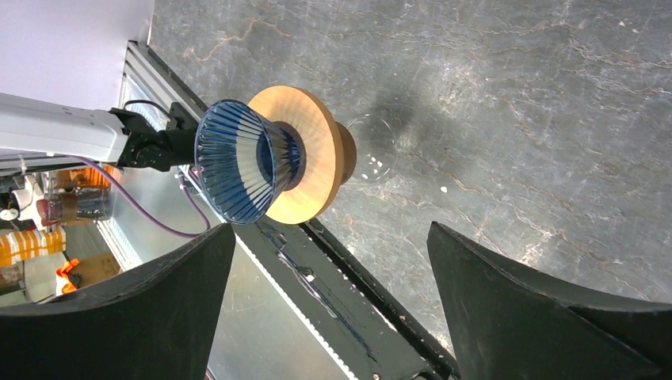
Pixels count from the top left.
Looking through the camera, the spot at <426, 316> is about 40.3cm away.
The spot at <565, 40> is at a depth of 28.1cm.
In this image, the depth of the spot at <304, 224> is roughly 51.6cm.
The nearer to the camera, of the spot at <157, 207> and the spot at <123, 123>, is the spot at <123, 123>.
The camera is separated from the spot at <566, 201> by 30.0cm.
